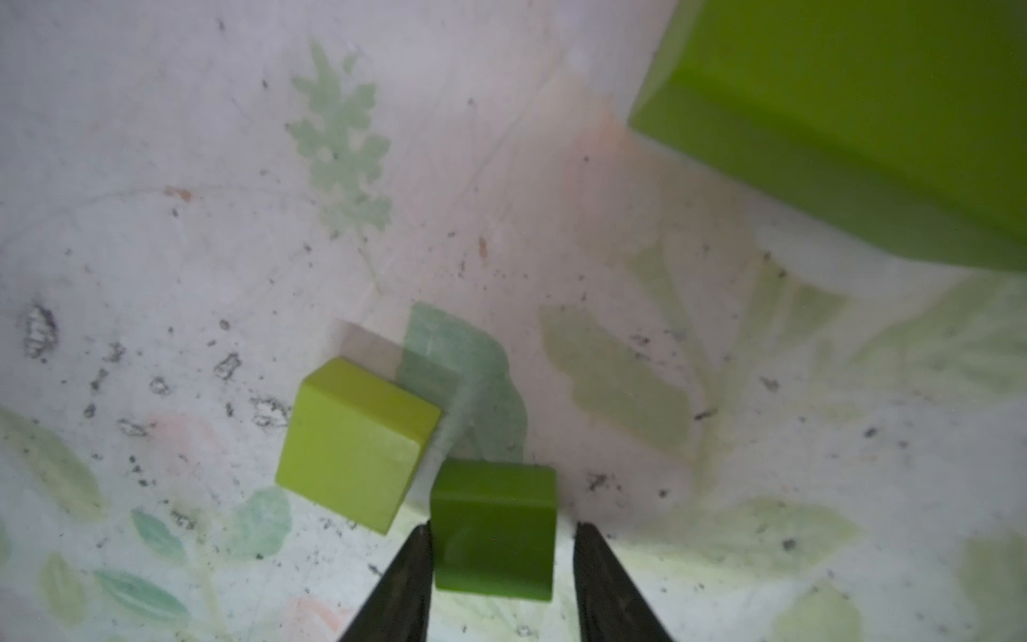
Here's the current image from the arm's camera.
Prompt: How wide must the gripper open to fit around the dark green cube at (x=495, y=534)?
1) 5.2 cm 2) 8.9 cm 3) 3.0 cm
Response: 3) 3.0 cm

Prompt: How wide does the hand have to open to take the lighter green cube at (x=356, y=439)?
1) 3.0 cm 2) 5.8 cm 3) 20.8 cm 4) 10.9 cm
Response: 1) 3.0 cm

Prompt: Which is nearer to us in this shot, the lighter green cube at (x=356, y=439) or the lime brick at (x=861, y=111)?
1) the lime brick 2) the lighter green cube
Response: 1) the lime brick

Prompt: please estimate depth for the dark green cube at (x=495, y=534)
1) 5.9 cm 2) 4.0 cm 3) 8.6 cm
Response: 3) 8.6 cm

